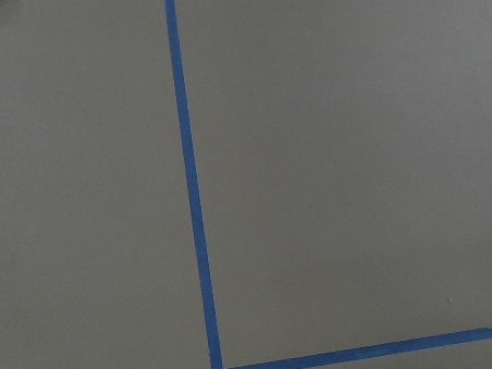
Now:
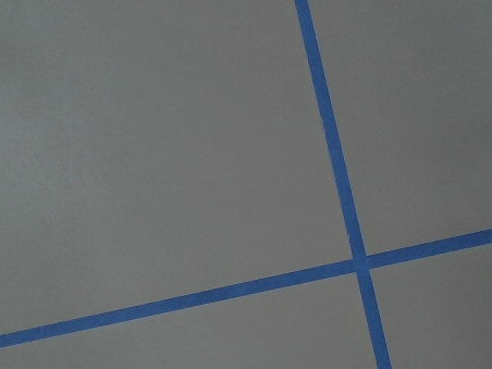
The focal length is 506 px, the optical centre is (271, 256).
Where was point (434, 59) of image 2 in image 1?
[291, 208]
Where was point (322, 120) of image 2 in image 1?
[196, 248]
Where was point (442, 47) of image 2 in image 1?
[298, 200]
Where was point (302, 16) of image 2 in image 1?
[187, 162]
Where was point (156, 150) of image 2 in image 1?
[45, 260]
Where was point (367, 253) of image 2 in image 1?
[224, 366]
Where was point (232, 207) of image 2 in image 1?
[109, 317]
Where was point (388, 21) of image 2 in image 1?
[256, 174]
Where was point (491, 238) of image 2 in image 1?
[327, 361]
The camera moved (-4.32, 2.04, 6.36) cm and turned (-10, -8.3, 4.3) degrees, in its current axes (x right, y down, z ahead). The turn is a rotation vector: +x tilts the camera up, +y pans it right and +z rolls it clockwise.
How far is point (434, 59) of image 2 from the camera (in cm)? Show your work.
Match in image 1: (291, 208)
Lens distortion: small
Without the rotation = (291, 208) rotated by (10, 8.3, -4.3) degrees = (360, 111)
Shift in x = 360 - 434 = -74 px
Pixels from centre = 360 - 271 = 89 px
Depth = (focal length · move right - pixels from centre · move ahead) / shift = (506 · (-4.32) - 89 · 6.36) / (-74) = (-2185.92 - 566.04) / (-74) = -2751.96 / (-74) = 37.2 cm
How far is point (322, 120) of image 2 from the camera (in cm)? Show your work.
Match in image 1: (196, 248)
Lens distortion: small
Without the rotation = (196, 248) rotated by (10, 8.3, -4.3) degrees = (266, 162)
Shift in x = 266 - 322 = -56 px
Pixels from centre = 266 - 271 = -5 px
Depth = (focal length · move right - pixels from centre · move ahead) / shift = (506 · (-4.32) - (-5) · 6.36) / (-56) = (-2185.92 - (-31.8)) / (-56) = -2154.12 / (-56) = 38.5 cm
